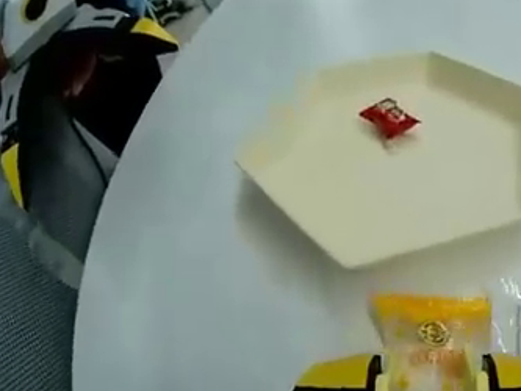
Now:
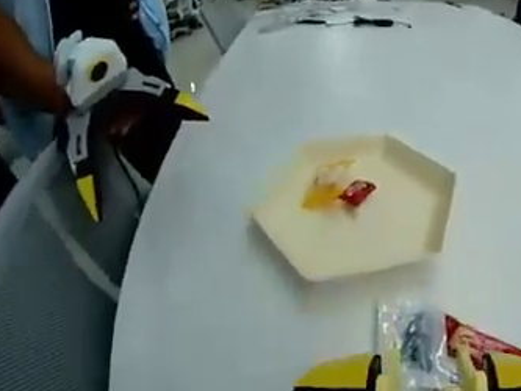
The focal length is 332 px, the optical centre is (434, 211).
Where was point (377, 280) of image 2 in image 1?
[458, 256]
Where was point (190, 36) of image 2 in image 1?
[180, 19]
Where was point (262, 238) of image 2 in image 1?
[267, 206]
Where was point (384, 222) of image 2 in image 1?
[450, 167]
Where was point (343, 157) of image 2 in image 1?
[373, 86]
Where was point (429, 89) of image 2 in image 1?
[461, 19]
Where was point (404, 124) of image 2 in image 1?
[443, 51]
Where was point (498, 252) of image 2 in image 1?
out of view
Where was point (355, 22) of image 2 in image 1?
out of view
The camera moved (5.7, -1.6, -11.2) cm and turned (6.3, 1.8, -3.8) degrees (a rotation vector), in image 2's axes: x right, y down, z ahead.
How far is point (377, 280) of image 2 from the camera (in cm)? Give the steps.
Same point in image 1: (458, 256)
Lens distortion: small
With the camera's turn undone = (458, 256) rotated by (-6.3, -1.8, 3.8) degrees = (444, 295)
Disparity in x = 444 − 377 = 67 px
Pixels from centre = 444 − 434 = 10 px
Depth = (focal length × move right − pixels from centre × move ahead) ÷ disparity = (332 × 5.7 − 10 × (-11.2)) ÷ 67 = (1892.4 − (-112)) ÷ 67 = 2004.4 ÷ 67 = 29.9 cm
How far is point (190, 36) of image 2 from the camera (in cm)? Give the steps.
Same point in image 1: (180, 19)
Lens distortion: too large to triangulate
Estimated depth ≈ 380.9 cm
